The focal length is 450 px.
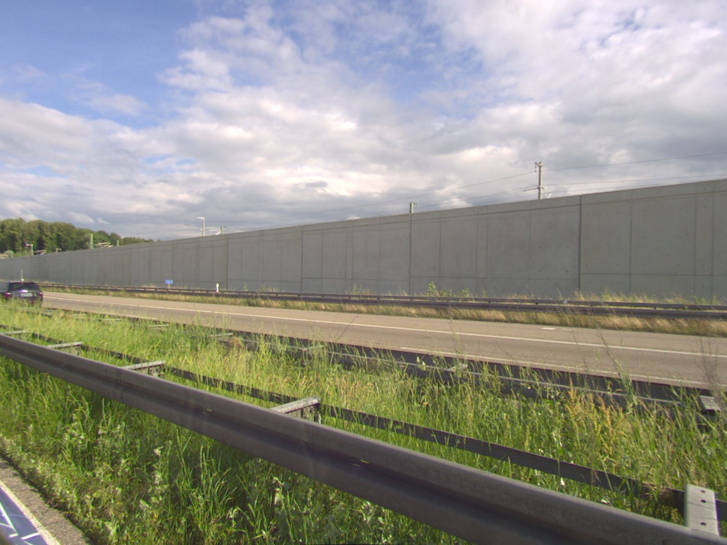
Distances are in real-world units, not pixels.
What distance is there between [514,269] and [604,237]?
4583 millimetres

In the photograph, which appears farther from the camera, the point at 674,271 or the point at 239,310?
the point at 239,310

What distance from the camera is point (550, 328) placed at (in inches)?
638

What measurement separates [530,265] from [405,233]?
8.21m

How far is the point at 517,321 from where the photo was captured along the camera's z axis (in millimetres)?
18090

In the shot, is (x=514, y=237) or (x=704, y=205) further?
(x=514, y=237)

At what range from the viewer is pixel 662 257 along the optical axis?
20538mm

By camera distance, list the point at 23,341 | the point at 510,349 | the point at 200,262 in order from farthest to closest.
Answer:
the point at 200,262
the point at 510,349
the point at 23,341

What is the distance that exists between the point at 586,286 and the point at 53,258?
77475 mm

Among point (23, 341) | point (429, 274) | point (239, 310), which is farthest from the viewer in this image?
point (429, 274)

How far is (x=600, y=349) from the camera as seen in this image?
1067 cm

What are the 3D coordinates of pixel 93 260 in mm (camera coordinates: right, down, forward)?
(-36764, -1681, 60833)

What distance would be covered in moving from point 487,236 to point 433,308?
7.04 m

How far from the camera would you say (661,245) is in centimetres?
2059

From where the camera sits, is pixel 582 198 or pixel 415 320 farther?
pixel 582 198

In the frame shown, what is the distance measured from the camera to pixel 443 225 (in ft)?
90.1

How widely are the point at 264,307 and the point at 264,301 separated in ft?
2.46

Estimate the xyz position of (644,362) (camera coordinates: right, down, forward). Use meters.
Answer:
(5.49, 1.71, 9.02)

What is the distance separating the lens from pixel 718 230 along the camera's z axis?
1937 centimetres

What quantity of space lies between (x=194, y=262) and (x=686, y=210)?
39.8 metres

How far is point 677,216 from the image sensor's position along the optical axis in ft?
66.3

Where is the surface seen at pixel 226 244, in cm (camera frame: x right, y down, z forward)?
(-1262, -252, 4153)

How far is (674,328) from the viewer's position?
14933mm
